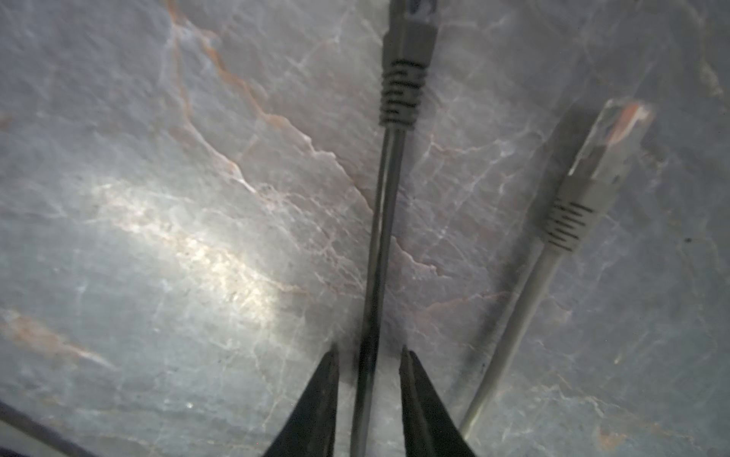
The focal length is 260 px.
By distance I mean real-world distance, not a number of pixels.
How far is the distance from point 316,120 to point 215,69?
0.092 feet

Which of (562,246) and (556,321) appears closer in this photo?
(562,246)

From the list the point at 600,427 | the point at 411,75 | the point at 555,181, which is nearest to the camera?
the point at 411,75

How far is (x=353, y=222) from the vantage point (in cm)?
8.3

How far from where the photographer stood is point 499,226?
88 mm

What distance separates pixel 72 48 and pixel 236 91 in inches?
1.51

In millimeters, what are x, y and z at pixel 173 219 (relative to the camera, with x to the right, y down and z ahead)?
(-59, 0, 77)

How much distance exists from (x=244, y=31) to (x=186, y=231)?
55 millimetres

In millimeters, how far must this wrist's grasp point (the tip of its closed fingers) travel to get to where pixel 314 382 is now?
23

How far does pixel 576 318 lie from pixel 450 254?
0.204ft

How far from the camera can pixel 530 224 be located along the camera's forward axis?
0.089m

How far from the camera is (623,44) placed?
7.6 centimetres

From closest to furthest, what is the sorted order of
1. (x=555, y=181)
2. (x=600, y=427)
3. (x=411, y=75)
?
(x=411, y=75), (x=555, y=181), (x=600, y=427)

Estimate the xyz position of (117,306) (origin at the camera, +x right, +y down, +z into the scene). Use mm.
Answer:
(-81, 26, 82)

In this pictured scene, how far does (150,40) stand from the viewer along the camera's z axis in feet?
0.211

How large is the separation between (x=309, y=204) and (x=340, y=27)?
0.046m

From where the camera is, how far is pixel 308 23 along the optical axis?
6.6 cm

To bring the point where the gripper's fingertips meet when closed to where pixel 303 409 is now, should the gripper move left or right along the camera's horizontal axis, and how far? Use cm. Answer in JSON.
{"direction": "left", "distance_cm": 1.7}

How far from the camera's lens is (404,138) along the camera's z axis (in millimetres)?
70

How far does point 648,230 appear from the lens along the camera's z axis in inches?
3.74

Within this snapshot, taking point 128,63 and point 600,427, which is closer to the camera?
point 128,63

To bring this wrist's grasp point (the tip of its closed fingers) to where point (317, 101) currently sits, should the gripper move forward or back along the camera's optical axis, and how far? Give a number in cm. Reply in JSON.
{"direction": "back", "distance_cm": 2.3}

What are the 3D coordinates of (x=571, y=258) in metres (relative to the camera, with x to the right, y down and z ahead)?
(0.075, 0.013, 0.095)

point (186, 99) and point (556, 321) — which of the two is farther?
point (556, 321)

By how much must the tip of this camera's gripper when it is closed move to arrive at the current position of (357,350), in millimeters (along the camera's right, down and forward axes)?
(-3, -5, 2)

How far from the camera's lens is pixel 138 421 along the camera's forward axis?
0.096 metres

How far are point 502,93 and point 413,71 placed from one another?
3.2 centimetres
